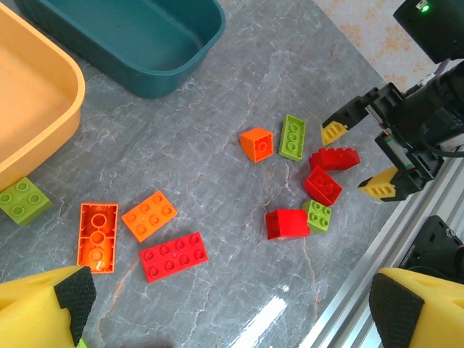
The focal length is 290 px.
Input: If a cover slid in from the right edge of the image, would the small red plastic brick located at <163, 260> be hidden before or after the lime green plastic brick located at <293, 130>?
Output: after
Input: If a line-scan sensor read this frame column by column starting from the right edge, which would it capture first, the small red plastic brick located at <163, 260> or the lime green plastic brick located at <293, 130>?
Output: the lime green plastic brick
